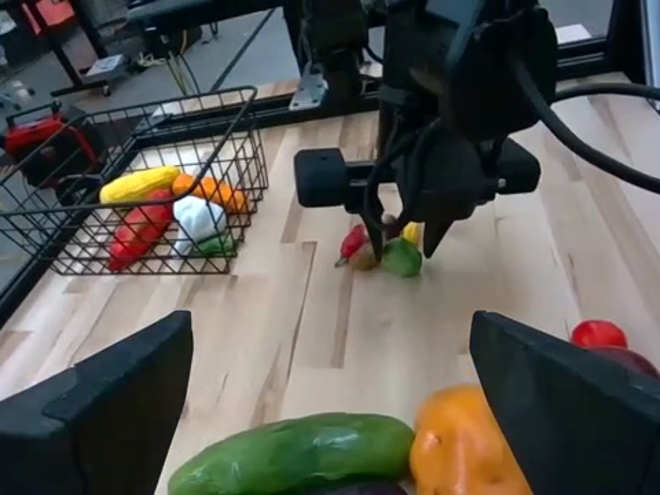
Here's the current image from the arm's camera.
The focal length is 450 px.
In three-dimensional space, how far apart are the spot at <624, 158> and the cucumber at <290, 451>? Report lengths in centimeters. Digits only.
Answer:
43.4
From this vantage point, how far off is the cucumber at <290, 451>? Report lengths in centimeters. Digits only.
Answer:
27.7
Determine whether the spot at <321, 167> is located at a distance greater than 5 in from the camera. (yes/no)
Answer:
yes
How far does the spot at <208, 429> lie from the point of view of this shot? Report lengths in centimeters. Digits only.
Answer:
33.8
